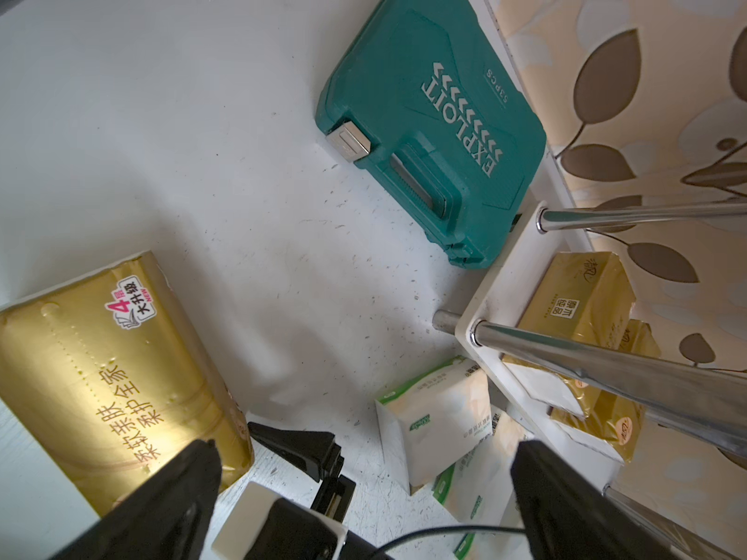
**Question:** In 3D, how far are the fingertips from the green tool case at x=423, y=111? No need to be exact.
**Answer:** 28 centimetres, roughly.

